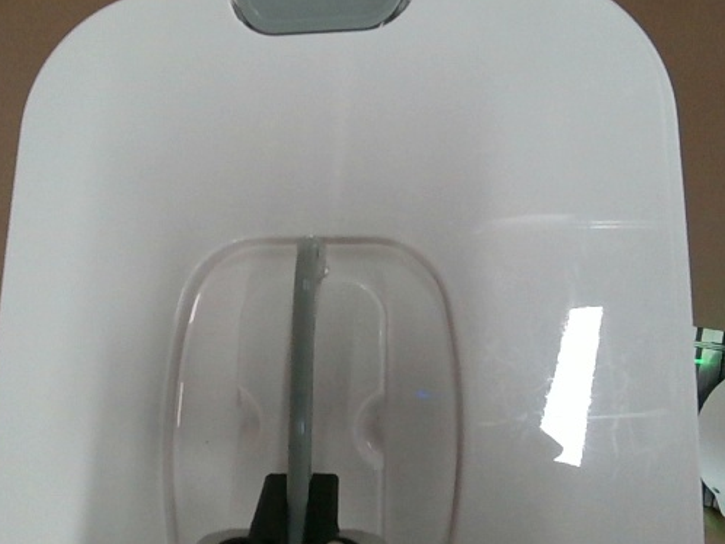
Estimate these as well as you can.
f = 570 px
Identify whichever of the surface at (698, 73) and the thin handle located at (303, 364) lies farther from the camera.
surface at (698, 73)
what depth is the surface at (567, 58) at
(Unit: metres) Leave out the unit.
0.178
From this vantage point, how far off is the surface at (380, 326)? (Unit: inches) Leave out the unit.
7.1
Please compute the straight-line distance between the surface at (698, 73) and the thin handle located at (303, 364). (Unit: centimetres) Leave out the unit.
61.5
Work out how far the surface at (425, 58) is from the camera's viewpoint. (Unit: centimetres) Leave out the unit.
18.3
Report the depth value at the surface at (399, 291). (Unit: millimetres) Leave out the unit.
180
